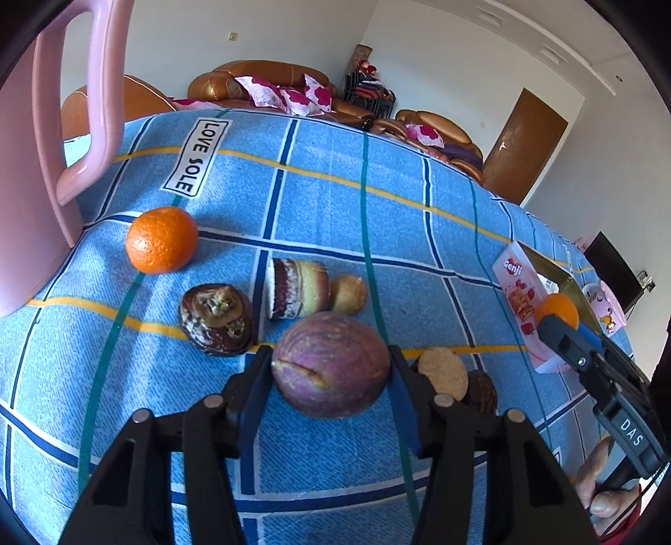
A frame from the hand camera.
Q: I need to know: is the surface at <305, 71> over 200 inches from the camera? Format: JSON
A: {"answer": false}
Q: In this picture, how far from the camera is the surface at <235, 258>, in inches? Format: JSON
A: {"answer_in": 6.4}
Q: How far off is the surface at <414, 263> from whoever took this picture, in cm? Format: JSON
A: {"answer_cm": 21.4}
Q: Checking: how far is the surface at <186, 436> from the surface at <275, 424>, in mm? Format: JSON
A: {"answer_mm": 55}
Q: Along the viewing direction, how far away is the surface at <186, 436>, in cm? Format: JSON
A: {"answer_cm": 5.6}
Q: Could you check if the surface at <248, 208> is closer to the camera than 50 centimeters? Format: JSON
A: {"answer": true}
